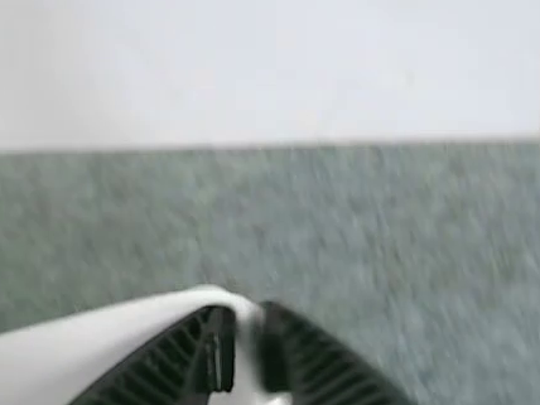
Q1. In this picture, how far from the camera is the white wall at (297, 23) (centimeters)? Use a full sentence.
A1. The depth of the white wall at (297, 23) is 26.6 centimeters.

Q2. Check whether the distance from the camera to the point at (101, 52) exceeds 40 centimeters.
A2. No.

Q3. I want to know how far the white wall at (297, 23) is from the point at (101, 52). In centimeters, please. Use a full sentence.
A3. Measured point to point, the white wall at (297, 23) and the point at (101, 52) are 9.3 centimeters apart.

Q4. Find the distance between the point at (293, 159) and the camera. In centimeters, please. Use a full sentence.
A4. The point at (293, 159) appears at a camera distance of 31.2 centimeters.

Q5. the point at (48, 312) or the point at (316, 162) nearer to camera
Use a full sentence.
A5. Of the point at (48, 312) and the point at (316, 162), the shallower in depth is the point at (48, 312).

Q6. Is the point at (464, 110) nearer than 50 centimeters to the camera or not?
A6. Yes.

